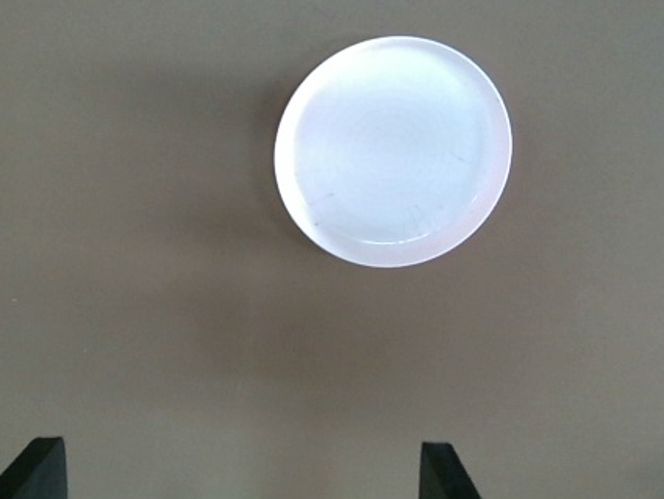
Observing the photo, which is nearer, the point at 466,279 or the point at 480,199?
the point at 480,199

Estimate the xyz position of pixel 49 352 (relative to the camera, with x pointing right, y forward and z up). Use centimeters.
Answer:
(-26.3, 54.6, -9.6)

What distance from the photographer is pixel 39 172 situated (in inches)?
18.83

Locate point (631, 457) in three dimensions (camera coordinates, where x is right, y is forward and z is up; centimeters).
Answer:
(29.5, 62.1, -20.5)

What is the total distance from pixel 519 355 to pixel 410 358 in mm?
100

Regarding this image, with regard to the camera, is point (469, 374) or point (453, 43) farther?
point (469, 374)

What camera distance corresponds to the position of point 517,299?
1.786 ft

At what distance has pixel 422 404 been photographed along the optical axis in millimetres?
585

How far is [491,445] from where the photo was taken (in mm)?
607

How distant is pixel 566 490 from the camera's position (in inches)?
25.00

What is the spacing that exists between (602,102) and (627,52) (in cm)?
3.9

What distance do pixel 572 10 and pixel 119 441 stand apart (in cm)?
55.2

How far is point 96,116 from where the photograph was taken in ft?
1.519

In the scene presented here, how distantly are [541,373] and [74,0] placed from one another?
508 mm

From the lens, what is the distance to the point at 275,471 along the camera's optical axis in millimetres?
612

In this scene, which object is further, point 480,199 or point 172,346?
point 172,346

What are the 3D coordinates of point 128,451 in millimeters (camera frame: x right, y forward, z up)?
(-204, 595, -202)

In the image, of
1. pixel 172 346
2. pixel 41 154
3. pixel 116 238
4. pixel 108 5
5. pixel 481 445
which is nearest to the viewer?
pixel 108 5

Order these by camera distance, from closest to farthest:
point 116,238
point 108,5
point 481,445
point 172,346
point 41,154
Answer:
point 108,5
point 41,154
point 116,238
point 172,346
point 481,445

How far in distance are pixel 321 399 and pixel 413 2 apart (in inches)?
14.07

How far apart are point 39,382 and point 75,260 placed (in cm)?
13.9

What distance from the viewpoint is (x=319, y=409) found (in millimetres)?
582

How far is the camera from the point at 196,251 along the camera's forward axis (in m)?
0.512
